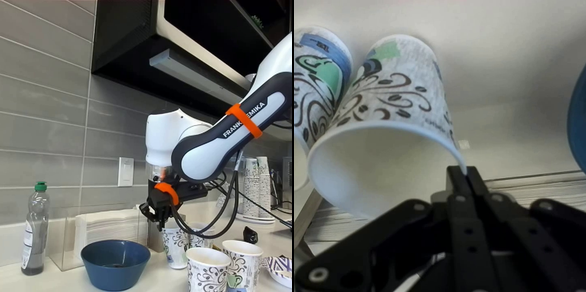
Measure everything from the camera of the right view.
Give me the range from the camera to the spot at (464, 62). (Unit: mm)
239 mm.
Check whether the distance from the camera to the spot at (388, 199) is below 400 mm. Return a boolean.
True
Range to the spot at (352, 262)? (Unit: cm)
8.8 cm.
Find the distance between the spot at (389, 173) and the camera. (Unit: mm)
186 mm.
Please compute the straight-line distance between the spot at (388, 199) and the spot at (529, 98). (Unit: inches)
5.8 in.
